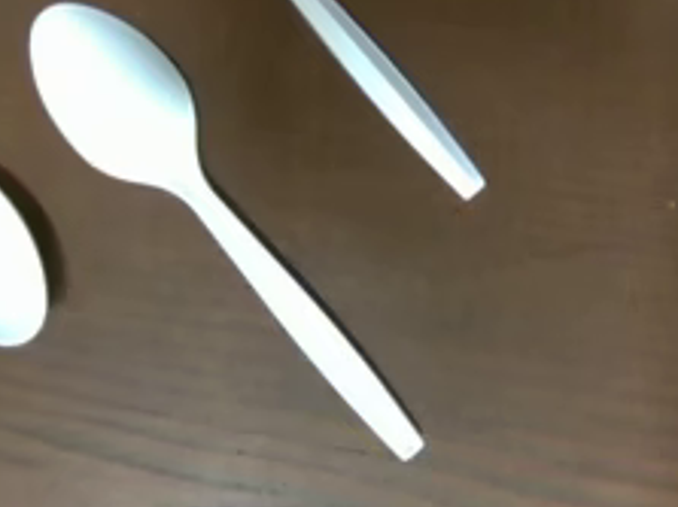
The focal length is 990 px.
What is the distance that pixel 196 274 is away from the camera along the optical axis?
11.40 inches

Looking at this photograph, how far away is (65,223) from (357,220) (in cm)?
8.5

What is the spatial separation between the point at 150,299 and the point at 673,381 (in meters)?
0.16

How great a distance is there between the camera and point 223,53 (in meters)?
0.29

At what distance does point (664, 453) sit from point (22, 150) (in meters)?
0.21

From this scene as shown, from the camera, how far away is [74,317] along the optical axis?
0.29 m

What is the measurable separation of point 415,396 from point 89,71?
134 millimetres

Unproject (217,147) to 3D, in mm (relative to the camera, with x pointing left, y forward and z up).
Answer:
(36, 291, 31)

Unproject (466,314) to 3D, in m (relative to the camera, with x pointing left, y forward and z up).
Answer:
(-0.038, 0.291, -0.018)

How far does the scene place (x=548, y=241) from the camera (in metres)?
0.29

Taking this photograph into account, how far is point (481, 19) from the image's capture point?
293 millimetres

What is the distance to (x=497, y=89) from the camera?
29.3 centimetres

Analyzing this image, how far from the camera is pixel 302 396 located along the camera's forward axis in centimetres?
28.9

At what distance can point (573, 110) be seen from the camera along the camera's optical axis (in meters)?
0.29

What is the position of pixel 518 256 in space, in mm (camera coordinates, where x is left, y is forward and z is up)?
(-53, 291, -1)

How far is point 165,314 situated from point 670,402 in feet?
0.50

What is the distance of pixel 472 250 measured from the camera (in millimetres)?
291

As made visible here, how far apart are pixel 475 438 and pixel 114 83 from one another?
148 mm
